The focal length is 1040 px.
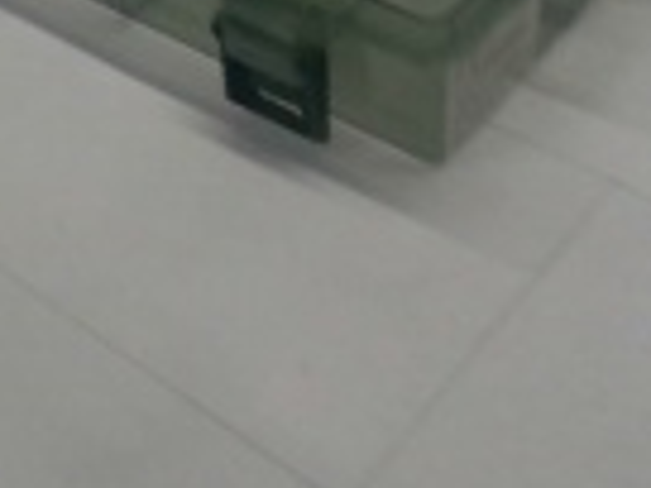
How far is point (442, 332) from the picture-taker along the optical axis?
0.674 feet

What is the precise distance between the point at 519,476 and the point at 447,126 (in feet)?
0.245

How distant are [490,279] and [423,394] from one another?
0.098 ft

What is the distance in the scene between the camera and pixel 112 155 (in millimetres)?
244

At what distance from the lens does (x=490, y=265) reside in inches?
8.42

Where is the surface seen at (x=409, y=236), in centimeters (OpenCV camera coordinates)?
(1.8, -0.1, 22.1)

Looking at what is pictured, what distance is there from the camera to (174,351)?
0.684ft

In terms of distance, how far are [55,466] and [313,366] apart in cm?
5.3

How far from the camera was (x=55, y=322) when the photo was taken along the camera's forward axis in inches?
8.50

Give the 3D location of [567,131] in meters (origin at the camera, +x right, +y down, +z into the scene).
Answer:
(0.053, -0.024, 0.234)

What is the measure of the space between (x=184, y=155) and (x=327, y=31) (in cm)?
4.9

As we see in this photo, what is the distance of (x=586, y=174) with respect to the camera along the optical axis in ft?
0.742

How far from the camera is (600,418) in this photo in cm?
19.0

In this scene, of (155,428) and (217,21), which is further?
(217,21)

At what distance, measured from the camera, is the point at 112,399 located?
20.3 cm

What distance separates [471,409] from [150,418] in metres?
0.062

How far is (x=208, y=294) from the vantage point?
21.6 centimetres

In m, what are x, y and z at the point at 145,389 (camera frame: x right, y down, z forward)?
(-0.035, 0.029, 0.203)

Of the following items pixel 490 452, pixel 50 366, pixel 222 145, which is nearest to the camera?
pixel 490 452

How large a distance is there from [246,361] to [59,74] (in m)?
0.100

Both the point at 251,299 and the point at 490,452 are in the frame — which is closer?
the point at 490,452

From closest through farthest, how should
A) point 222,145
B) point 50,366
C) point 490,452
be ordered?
1. point 490,452
2. point 50,366
3. point 222,145
